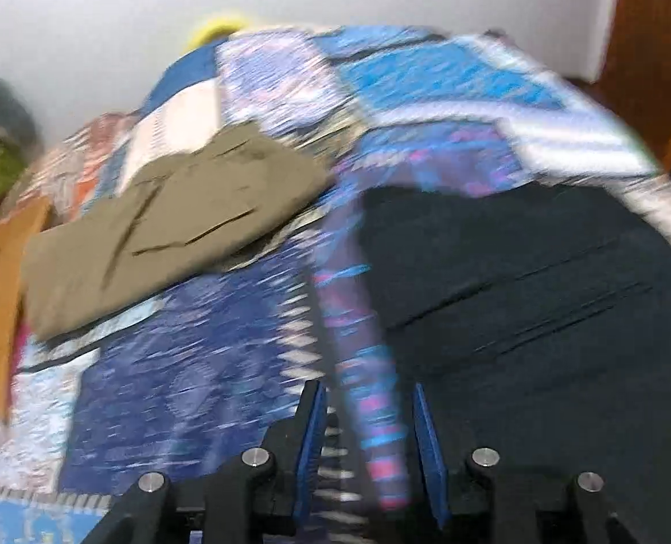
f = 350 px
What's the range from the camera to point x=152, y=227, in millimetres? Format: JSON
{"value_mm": 281}
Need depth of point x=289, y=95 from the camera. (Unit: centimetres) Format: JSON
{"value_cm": 44.3}
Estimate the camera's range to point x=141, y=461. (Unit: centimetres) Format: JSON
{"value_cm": 15.5}
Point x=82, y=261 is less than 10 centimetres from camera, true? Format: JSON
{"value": false}
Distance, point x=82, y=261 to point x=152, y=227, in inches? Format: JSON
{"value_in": 3.1}
